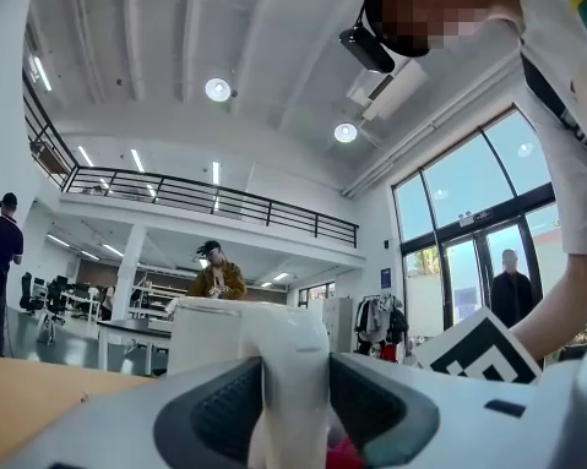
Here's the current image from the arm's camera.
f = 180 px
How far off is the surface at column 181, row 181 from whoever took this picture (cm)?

398.0 centimetres.

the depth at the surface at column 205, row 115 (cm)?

430.6 centimetres.

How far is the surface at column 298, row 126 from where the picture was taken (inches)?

189.5 inches.

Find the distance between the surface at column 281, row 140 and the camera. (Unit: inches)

199.9 inches.

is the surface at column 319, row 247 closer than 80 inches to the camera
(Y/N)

N.

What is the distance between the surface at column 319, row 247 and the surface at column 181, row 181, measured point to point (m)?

3.649 metres.

